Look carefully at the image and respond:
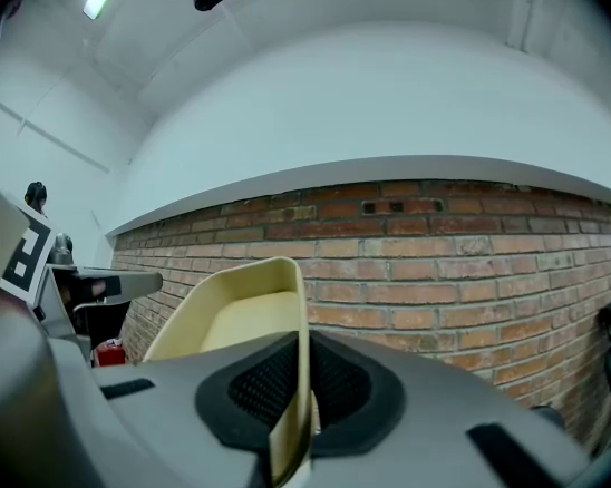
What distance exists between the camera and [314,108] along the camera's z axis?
0.427 meters

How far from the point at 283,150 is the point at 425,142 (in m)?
0.339

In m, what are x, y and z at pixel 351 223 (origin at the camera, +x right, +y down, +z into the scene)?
(0.124, -0.056, 0.441)

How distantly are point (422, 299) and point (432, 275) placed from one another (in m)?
0.061

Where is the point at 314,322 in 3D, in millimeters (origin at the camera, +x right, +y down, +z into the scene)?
(24, 197, 397)

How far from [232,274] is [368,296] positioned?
325mm

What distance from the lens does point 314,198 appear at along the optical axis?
19.59 inches

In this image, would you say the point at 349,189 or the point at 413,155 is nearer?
the point at 413,155

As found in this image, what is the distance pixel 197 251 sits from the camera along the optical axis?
614 mm

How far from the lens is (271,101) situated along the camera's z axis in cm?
51.9

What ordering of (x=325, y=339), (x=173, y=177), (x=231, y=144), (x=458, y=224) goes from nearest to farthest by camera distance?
(x=325, y=339) → (x=458, y=224) → (x=231, y=144) → (x=173, y=177)

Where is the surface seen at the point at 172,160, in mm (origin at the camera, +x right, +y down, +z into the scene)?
(-682, -432, 683)

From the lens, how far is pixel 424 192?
1.298 feet

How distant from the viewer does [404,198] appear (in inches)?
16.14

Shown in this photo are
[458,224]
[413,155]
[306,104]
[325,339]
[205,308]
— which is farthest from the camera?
[306,104]

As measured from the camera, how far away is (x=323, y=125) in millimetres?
393

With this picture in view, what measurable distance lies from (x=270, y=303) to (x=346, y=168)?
1.123 ft

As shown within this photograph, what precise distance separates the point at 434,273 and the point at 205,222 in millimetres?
803

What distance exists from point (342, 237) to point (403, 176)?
0.219 metres

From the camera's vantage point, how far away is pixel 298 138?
0.406 metres

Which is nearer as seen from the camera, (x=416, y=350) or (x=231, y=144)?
(x=416, y=350)

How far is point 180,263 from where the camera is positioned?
63.9cm

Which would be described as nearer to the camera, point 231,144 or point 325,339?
point 325,339
